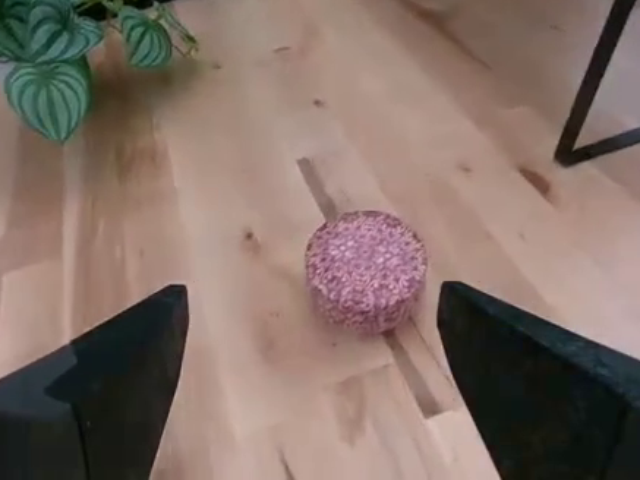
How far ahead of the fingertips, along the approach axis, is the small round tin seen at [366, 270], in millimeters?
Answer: 117
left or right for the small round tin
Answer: right
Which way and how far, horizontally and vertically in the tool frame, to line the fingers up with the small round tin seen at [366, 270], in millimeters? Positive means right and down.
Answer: (39, 51)
